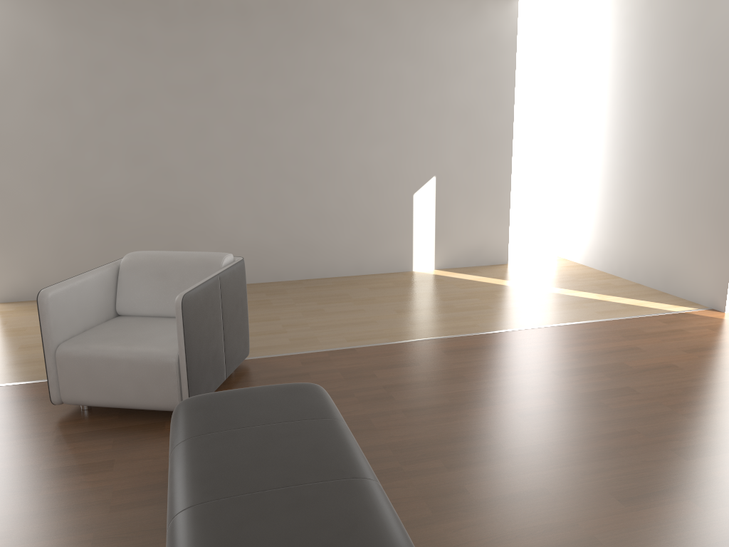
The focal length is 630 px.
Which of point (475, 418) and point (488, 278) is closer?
point (475, 418)

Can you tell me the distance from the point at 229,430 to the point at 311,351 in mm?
1803

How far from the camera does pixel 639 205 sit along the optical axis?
5634 millimetres

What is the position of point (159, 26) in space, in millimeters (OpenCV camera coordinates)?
(-1690, -2037, 5214)

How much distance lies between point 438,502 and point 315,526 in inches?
33.1

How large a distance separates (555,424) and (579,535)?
0.86 m

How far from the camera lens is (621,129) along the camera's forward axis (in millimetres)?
5788

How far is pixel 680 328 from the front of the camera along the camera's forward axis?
14.6 feet

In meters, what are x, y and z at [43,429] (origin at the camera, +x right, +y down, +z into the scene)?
(-1.56, 0.76, 3.07)

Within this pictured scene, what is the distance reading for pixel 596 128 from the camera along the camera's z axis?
613 centimetres

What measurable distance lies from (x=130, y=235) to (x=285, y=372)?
252 cm

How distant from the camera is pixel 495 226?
646 cm

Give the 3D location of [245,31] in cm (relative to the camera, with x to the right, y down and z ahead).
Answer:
(-101, -207, 540)

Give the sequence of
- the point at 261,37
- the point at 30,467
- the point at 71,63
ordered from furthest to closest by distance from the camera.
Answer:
1. the point at 261,37
2. the point at 71,63
3. the point at 30,467

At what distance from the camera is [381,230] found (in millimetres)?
6132

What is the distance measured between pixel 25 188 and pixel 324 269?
264cm

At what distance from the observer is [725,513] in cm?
235

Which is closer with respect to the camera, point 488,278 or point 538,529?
point 538,529

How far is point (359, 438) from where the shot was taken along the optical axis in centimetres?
295

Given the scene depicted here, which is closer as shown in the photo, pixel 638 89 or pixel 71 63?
pixel 71 63

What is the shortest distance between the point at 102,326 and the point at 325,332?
155 centimetres

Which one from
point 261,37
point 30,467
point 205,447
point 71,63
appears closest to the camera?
point 205,447

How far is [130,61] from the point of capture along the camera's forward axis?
205 inches
